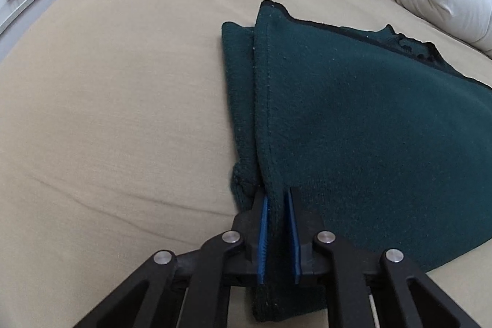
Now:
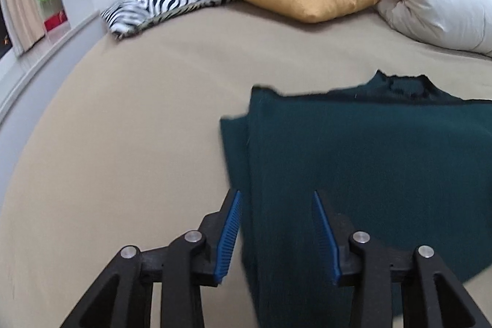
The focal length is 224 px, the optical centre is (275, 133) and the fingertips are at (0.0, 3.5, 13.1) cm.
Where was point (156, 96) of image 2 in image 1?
[153, 7]
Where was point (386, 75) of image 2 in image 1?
[395, 32]
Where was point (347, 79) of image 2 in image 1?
[357, 26]
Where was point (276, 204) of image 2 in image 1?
[286, 115]
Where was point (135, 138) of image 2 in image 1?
[123, 40]
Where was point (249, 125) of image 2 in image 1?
[255, 35]
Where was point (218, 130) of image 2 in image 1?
[219, 36]
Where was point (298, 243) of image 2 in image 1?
[307, 170]
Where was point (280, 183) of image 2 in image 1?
[290, 94]
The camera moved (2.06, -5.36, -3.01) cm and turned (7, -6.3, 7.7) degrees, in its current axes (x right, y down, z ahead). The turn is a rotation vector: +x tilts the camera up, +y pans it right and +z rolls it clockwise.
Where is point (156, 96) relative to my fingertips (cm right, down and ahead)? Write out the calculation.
Same point in image 1: (153, 7)
Lens distortion: too large to triangulate
Estimated depth: about 26.6 cm
Right of the camera: about -15.8 cm
Down from the camera: about -4.9 cm
Offset = (right, down, depth) - fingertips = (-15.8, -4.9, 26.6) - (0.0, 3.5, 13.1) = (-15.8, -8.4, 13.5) cm
Between the fingers? no
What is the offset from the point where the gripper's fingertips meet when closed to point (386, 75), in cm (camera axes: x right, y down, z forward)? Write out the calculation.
Same point in image 1: (395, 32)
Lens distortion: too large to triangulate
Estimated depth: about 29.8 cm
Right of the camera: about 16.6 cm
Down from the camera: about -8.7 cm
Offset = (right, down, depth) - fingertips = (16.6, -8.7, 29.8) - (0.0, 3.5, 13.1) = (16.6, -12.2, 16.7) cm
Between the fingers? no
